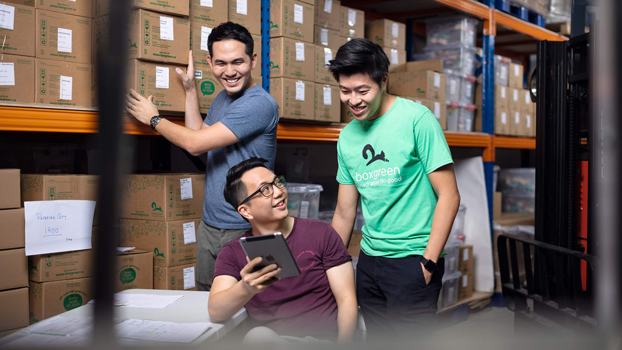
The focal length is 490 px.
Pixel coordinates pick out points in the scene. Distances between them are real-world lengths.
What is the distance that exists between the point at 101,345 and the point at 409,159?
1.29 metres

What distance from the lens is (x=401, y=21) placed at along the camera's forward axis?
15.2 feet

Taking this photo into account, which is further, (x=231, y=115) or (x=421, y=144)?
(x=231, y=115)

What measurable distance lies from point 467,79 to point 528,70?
243 cm

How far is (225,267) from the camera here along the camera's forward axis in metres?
1.65

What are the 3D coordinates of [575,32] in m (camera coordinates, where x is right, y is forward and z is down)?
(1.52, 2.80, -0.82)

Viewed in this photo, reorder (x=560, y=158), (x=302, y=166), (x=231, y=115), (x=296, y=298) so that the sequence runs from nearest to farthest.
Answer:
(x=296, y=298), (x=231, y=115), (x=560, y=158), (x=302, y=166)

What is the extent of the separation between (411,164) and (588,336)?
3.79 ft

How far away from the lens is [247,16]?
2.70m

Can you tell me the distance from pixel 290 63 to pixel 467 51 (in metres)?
2.13

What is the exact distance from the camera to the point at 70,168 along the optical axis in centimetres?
306

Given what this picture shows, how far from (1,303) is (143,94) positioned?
3.46ft

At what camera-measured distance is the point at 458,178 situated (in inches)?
176

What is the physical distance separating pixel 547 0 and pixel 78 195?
4721 mm

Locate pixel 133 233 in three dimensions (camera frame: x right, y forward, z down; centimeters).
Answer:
(-92, 250, 30)

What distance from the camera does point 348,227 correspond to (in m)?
1.96

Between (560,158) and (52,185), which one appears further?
(560,158)

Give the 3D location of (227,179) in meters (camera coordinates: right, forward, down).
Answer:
(-0.31, 1.84, 0.02)

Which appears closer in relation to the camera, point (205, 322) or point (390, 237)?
point (205, 322)

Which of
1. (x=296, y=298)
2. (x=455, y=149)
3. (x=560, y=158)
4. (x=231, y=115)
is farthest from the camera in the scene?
(x=455, y=149)

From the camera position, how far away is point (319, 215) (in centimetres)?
350

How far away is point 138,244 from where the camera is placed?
2525mm

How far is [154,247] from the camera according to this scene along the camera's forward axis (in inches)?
96.9
